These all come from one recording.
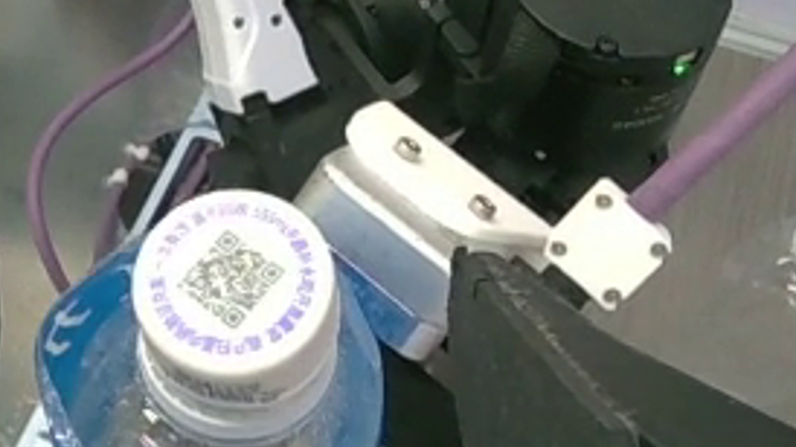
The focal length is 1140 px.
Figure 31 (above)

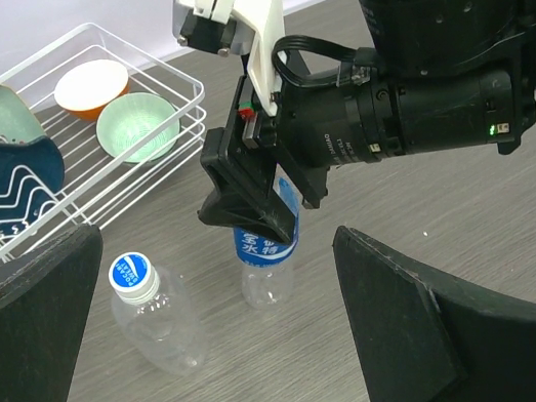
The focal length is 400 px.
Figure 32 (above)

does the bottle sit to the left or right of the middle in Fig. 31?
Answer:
Left.
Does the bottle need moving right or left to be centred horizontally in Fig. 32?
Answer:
Right.
